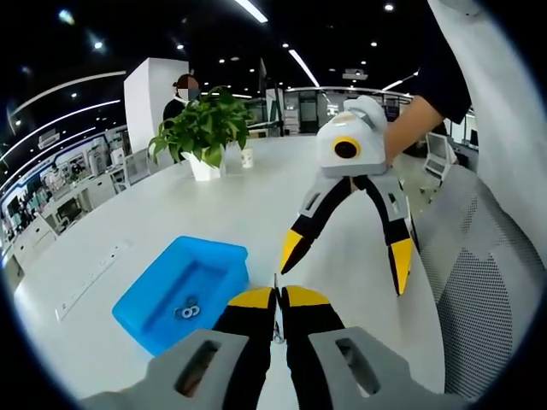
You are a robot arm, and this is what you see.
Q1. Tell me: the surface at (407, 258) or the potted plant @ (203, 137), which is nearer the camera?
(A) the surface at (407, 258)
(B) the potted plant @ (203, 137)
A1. (A)

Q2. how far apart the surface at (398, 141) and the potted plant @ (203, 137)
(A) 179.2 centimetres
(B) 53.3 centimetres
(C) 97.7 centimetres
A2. (B)

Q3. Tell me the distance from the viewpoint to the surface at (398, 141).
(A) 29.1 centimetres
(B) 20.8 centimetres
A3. (B)

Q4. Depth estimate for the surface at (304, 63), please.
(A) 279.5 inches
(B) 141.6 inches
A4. (B)

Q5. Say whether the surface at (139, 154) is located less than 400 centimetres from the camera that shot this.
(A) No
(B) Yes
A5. (B)

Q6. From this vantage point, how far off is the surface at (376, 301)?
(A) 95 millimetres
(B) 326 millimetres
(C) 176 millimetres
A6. (C)

